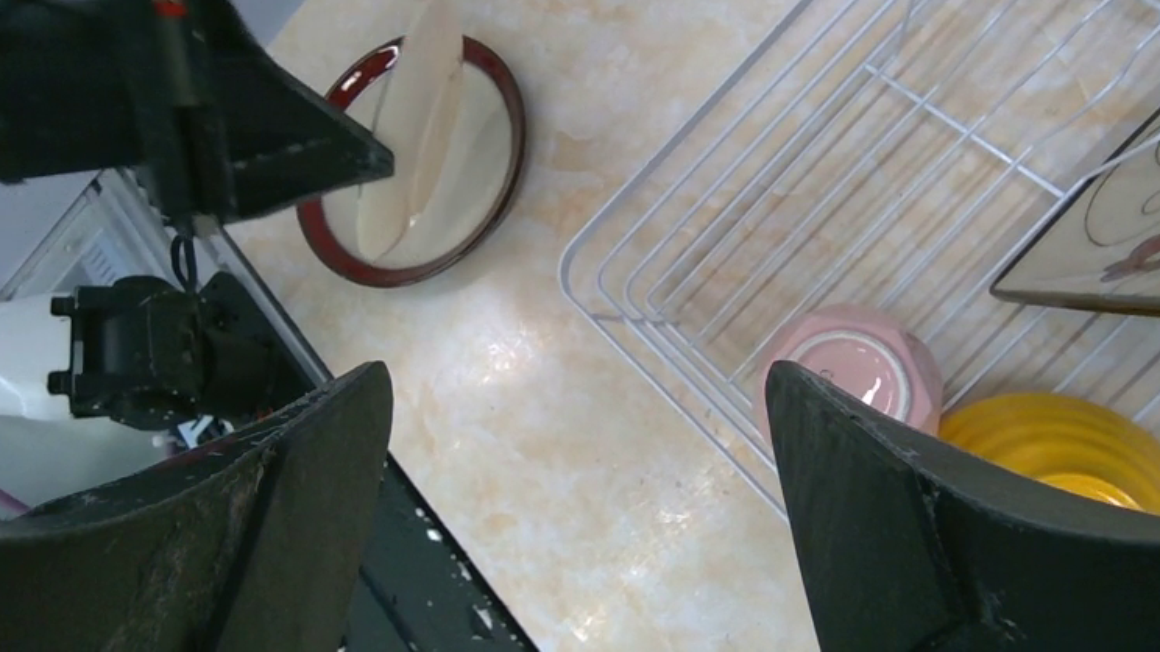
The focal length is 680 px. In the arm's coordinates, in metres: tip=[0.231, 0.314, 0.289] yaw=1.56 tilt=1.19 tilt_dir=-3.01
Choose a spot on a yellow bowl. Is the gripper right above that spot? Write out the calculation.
Yellow bowl: pixel (1057, 440)
Spot straight below the gripper: (741, 445)
Offset right in the image ≈ 0.146 m
Offset up in the image ≈ -0.005 m
Image right, in the arm's axes = (cos(yaw), sin(yaw)) = (cos(1.56), sin(1.56)) = (0.011, 1.000)
Image up, in the arm's axes = (-sin(yaw), cos(yaw)) = (-1.000, 0.011)
Move = offset right * image right + offset up * image up = 0.146 * (0.011, 1.000) + (-0.005) * (-1.000, 0.011) = (0.007, 0.146) m
New position = tip + move = (0.231, 0.314) + (0.007, 0.146) = (0.238, 0.460) m
Distance to move = sqrt(0.007^2 + 0.146^2) = 0.146 m
Lined up (within 0.02 m)? 0.146 >= 0.02, so no
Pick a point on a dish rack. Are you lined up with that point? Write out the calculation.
Dish rack: pixel (1003, 27)
Spot straight below the gripper: (741, 445)
Offset right in the image ≈ 0.172 m
Offset up in the image ≈ 0.238 m
Image right, in the arm's axes = (cos(yaw), sin(yaw)) = (cos(1.56), sin(1.56)) = (0.011, 1.000)
Image up, in the arm's axes = (-sin(yaw), cos(yaw)) = (-1.000, 0.011)
Move = offset right * image right + offset up * image up = 0.172 * (0.011, 1.000) + 0.238 * (-1.000, 0.011) = (-0.236, 0.175) m
New position = tip + move = (0.231, 0.314) + (-0.236, 0.175) = (-0.005, 0.489) m
Distance to move = sqrt((-0.236)^2 + 0.175^2) = 0.294 m
Lined up (within 0.02 m)? 0.294 >= 0.02, so no
